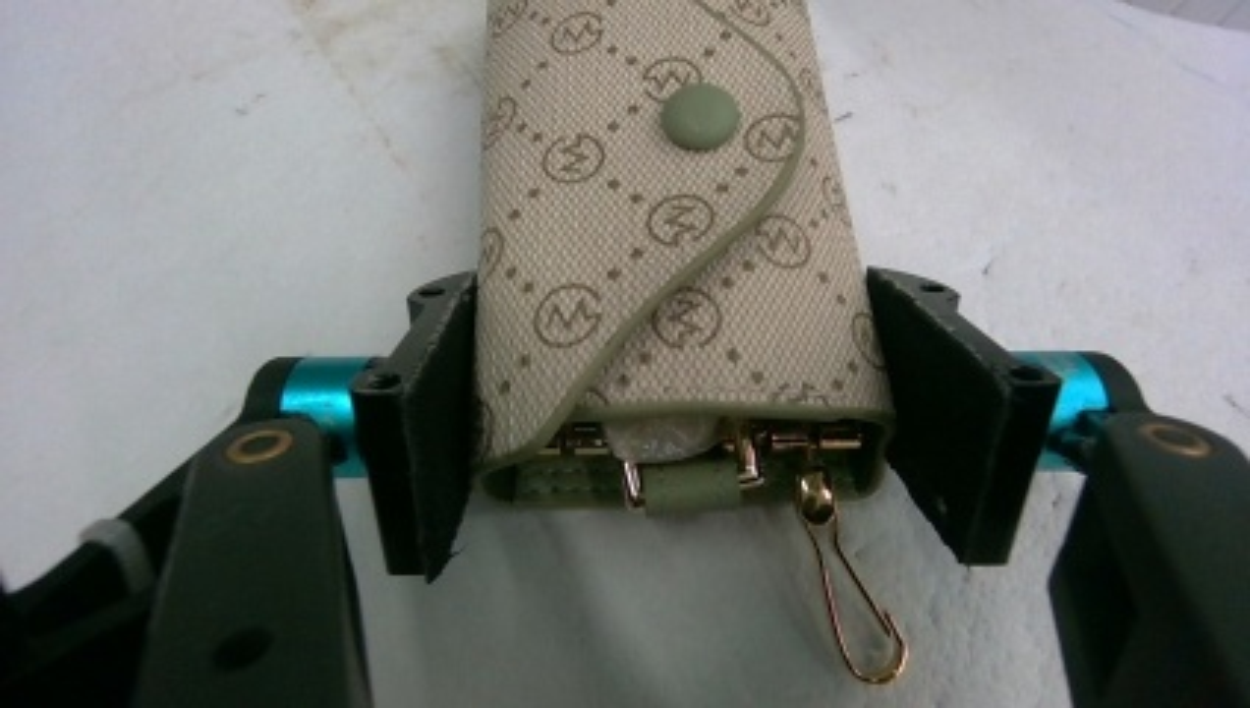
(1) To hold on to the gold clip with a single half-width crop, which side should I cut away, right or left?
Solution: left
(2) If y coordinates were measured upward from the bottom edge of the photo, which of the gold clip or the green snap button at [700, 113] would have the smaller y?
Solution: the gold clip
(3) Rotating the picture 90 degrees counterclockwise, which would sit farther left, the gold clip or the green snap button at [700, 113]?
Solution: the green snap button
